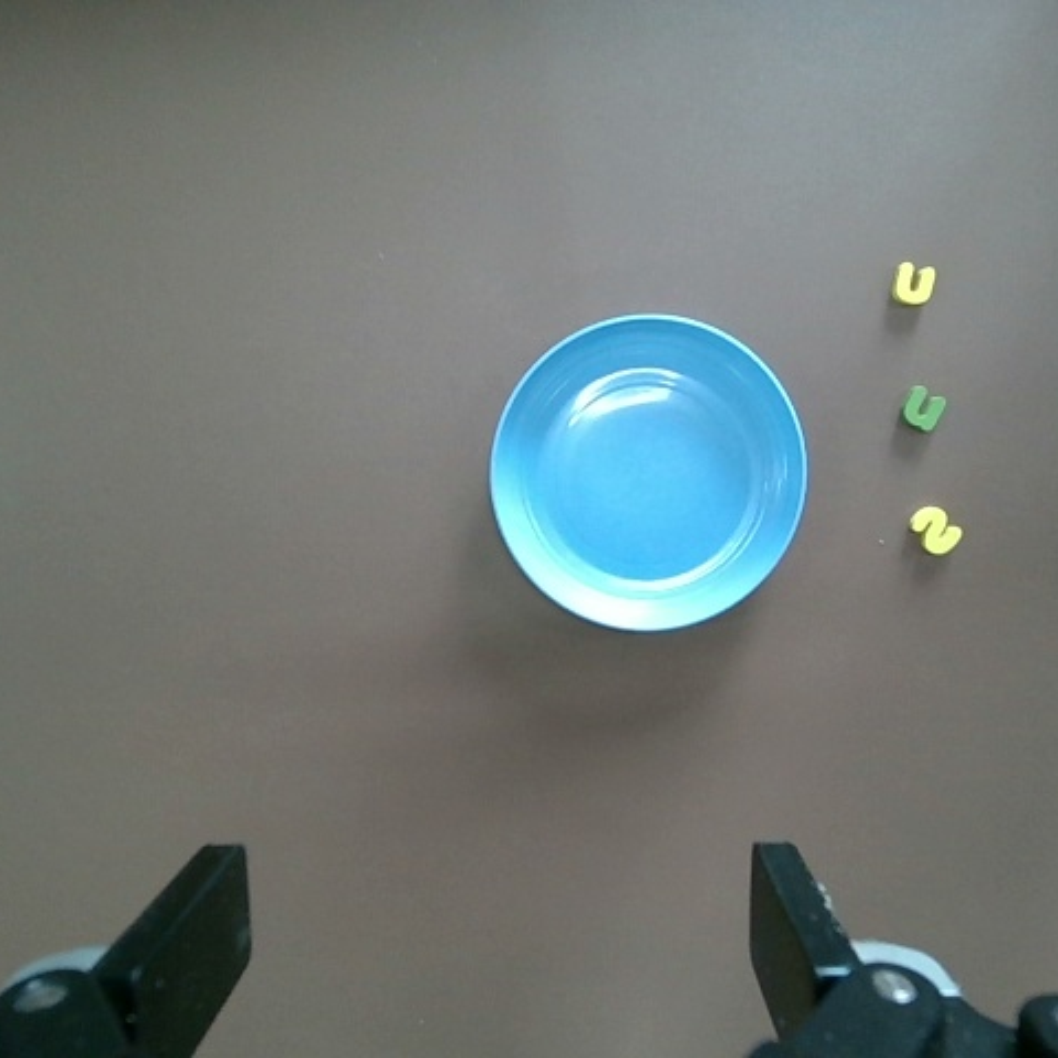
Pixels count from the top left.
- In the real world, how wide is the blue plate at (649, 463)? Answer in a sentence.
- The real-world width of the blue plate at (649, 463) is close to 19.5 centimetres.
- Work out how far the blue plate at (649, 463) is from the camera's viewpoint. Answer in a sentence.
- The range from the camera to the blue plate at (649, 463) is 55.0 centimetres.
